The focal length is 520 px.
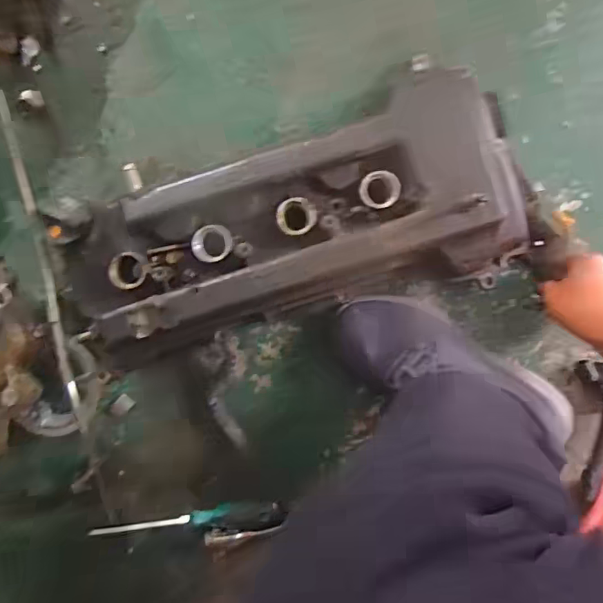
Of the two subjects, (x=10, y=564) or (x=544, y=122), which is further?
(x=10, y=564)

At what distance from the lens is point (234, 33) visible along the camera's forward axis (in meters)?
0.555

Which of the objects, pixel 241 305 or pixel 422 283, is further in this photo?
pixel 422 283

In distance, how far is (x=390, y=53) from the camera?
0.583 m

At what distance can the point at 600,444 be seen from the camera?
0.552m

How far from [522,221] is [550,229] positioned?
0.161 feet

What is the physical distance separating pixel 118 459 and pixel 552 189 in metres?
0.574

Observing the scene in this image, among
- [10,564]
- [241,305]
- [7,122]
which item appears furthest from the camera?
[10,564]

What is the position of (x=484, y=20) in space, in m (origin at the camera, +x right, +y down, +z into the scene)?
(0.204, -0.313, 0.575)

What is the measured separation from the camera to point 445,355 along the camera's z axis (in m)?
0.522

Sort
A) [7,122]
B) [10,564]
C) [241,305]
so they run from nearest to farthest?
[241,305] → [7,122] → [10,564]

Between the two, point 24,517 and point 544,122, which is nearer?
point 544,122

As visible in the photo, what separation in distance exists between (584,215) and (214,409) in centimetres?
46.6

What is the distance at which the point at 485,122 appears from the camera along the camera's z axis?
1.697 feet

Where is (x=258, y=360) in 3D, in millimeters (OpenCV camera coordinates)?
(-51, 69, 602)

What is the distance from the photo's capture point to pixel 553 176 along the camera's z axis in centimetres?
56.7

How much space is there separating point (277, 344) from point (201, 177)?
207 mm

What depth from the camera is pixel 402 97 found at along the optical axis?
484mm

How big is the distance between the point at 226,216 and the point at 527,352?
1.201 ft

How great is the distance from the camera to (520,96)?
556 millimetres

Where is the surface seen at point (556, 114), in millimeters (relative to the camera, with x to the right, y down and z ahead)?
(277, -203, 559)

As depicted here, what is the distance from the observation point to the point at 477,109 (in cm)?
51.3

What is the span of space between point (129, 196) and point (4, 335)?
19.8 cm
